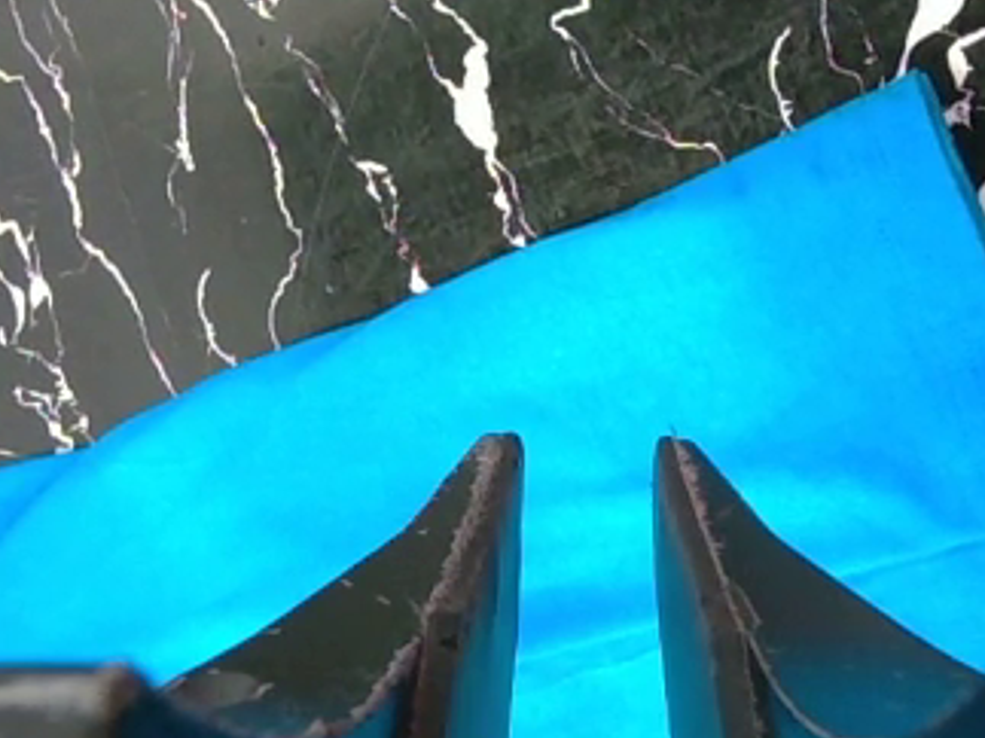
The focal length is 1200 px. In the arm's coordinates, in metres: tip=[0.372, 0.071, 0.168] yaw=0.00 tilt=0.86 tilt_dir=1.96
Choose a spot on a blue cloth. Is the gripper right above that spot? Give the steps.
Blue cloth: pixel (806, 312)
Where the gripper would land: (842, 333)
Error right in the picture ≈ -0.009 m
Error up in the picture ≈ 0.005 m
Picture right, in the arm's axes = (cos(yaw), sin(yaw)) = (cos(0.00), sin(0.00)) = (1.000, 0.000)
Picture up, in the arm's axes = (-sin(yaw), cos(yaw)) = (0.000, 1.000)
Move = error right × picture right + error up × picture up = -0.009 × (1.000, 0.000) + 0.005 × (0.000, 1.000) = (-0.009, 0.005) m
Target = tip + move = (0.372, 0.071) + (-0.009, 0.005) = (0.363, 0.076) m
Distance to move = √((-0.009)² + 0.005²) = 0.010 m
Lined up (within 0.02 m)? 0.010 < 0.02, so yes
